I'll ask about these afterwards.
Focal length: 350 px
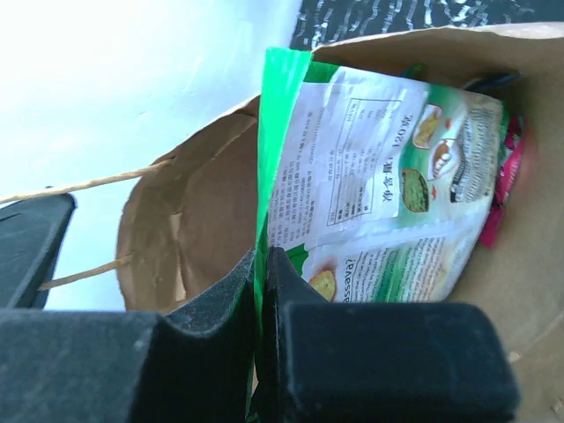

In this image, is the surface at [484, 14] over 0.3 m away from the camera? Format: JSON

{"value": true}

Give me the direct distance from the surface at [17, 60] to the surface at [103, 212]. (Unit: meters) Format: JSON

{"value_m": 0.222}

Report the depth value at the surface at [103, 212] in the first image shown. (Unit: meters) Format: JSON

{"value_m": 0.526}

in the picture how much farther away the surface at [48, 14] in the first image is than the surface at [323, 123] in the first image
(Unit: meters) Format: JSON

{"value_m": 0.229}

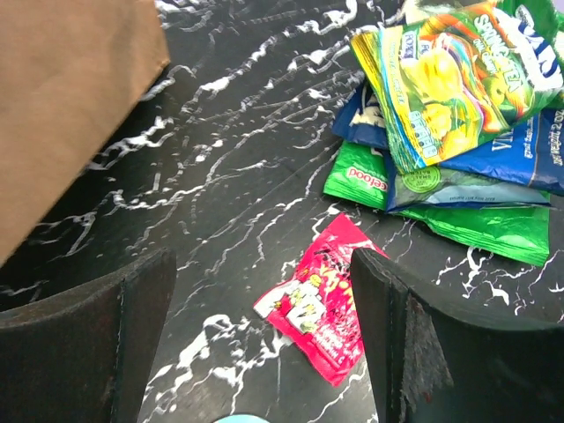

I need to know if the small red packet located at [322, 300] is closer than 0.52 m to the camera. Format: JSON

{"value": true}

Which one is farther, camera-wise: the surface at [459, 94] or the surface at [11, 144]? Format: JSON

{"value": "surface at [459, 94]"}

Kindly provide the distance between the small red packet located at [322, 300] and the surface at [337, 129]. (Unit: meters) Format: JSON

{"value_m": 0.146}

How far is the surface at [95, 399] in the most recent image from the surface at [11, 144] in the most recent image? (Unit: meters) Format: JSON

{"value_m": 0.172}

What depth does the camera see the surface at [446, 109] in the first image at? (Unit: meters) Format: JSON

{"value_m": 0.219}

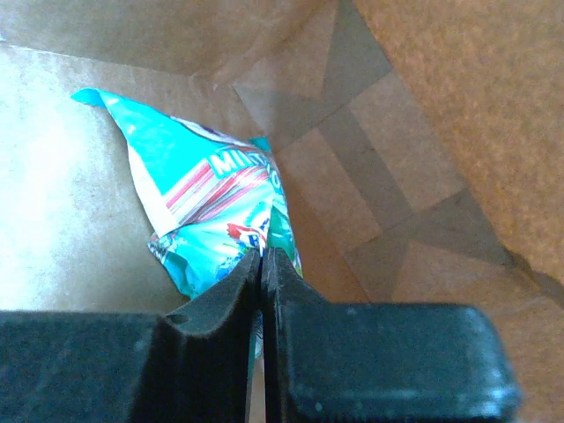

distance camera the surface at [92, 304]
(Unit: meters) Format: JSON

{"value_m": 0.151}

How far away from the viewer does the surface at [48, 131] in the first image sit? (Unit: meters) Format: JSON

{"value_m": 0.435}

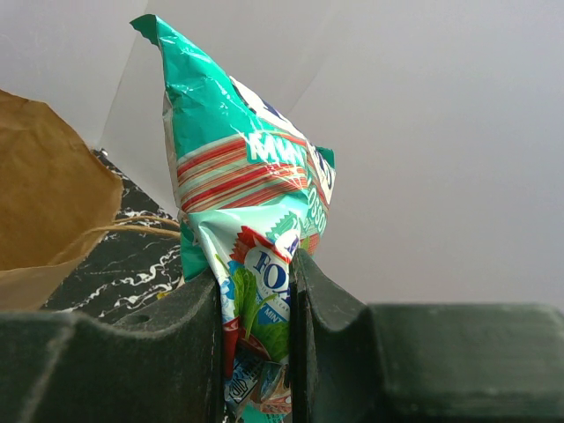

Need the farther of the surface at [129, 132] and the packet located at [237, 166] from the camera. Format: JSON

{"value": "surface at [129, 132]"}

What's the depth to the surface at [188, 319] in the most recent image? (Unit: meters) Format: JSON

{"value_m": 0.070}

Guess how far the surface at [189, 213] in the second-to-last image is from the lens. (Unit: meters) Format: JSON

{"value_m": 0.176}

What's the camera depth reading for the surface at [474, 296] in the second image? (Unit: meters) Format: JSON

{"value_m": 0.280}

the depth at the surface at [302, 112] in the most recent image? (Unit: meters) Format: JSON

{"value_m": 0.718}

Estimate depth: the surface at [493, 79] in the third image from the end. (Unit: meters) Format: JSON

{"value_m": 0.272}

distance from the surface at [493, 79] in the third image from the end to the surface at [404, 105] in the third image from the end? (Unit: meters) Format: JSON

{"value_m": 0.071}

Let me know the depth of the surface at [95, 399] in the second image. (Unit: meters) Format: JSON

{"value_m": 0.082}

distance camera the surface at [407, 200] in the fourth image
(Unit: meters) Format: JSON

{"value_m": 0.680}

